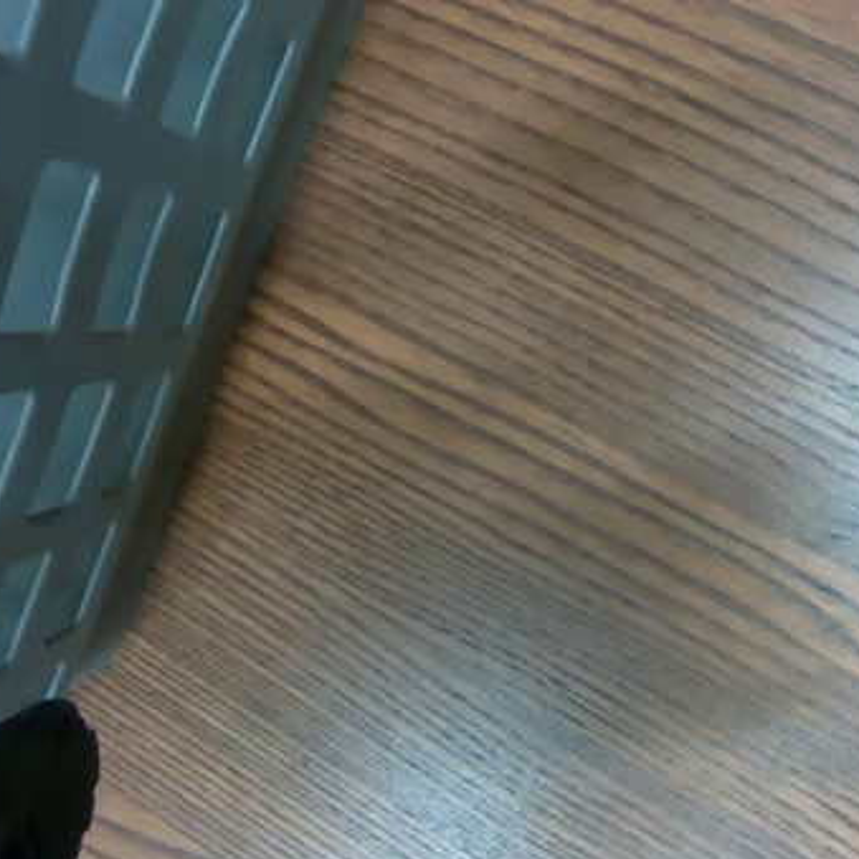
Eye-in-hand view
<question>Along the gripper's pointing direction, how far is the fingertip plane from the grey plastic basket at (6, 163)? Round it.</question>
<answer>0.04 m.</answer>
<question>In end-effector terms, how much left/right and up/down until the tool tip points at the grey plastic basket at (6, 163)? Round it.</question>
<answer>Left: 0.07 m and up: 0.06 m.</answer>
